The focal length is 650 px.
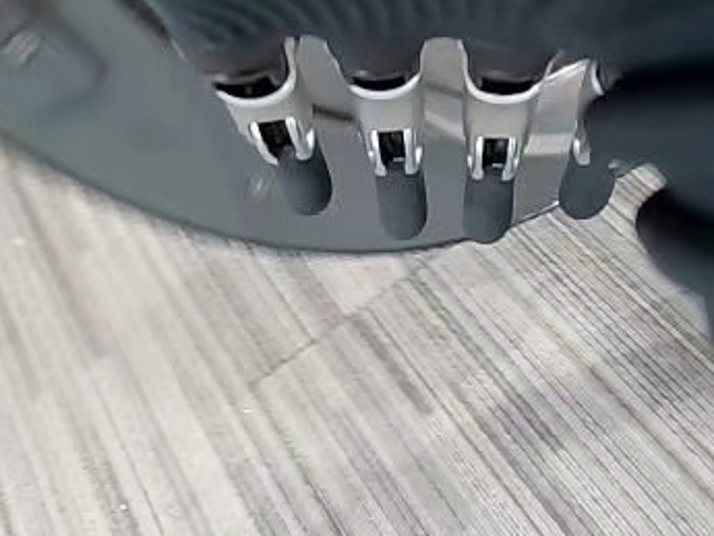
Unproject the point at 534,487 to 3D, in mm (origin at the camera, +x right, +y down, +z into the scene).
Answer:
(155, 193, 539)

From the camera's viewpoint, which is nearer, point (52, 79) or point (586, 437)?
point (52, 79)

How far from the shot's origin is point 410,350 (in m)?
0.653

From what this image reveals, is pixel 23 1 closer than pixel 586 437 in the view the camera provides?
Yes

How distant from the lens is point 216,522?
2.017ft

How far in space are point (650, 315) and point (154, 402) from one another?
51.6cm

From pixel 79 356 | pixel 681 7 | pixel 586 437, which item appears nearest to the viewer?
pixel 681 7

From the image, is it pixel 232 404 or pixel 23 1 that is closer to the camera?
pixel 23 1

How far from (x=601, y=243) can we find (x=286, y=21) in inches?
24.23

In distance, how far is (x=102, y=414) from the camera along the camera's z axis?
28.45 inches

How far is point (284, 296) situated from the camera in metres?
0.736

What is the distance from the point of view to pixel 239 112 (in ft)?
0.690

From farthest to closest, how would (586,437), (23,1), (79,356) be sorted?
(79,356) → (586,437) → (23,1)

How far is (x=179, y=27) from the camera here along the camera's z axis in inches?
4.14

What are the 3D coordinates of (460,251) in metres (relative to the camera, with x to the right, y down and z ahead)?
(0.113, -0.018, 0.698)

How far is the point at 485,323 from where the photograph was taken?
642 millimetres

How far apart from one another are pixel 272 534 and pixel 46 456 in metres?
0.273

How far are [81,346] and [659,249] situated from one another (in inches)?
31.23

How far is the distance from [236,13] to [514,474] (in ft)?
1.740

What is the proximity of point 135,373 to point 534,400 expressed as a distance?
1.416ft

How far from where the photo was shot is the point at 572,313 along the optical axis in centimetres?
61.7

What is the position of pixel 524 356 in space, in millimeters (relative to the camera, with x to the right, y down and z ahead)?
(163, 86, 608)

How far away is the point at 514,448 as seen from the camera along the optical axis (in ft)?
1.851
